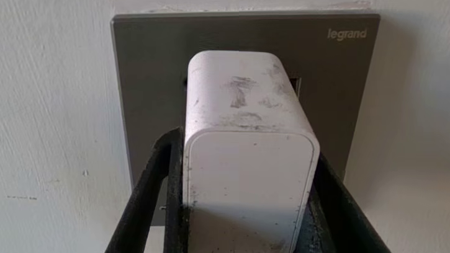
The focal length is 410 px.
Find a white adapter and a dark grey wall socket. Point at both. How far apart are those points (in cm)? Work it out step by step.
White adapter: at (252, 148), depth ≈ 8.9 cm
Dark grey wall socket: at (319, 41), depth ≈ 14.5 cm
Difference in the image plane ≈ 5.1 cm
Depth difference = 14.5 − 8.9 = 5.6 cm
Straight-line distance = √(difference in the image plane² + depth difference²) = √(5.1² + 5.6²) = 7.6 cm
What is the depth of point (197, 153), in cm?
9.0
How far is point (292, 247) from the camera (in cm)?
10.5
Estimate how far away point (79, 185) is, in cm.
18.6
